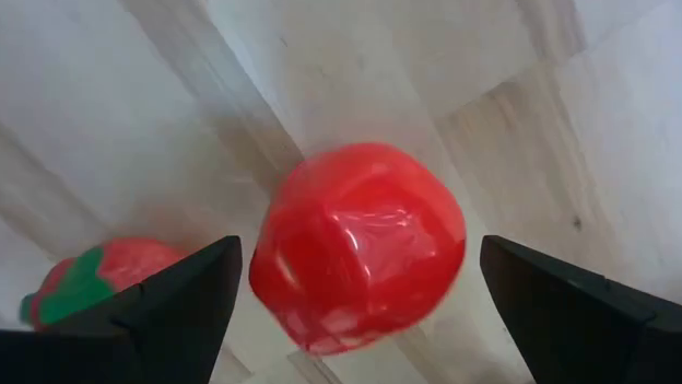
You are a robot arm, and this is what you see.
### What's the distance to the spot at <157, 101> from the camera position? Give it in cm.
11

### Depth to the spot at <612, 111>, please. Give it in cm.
13

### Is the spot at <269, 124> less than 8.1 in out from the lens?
yes

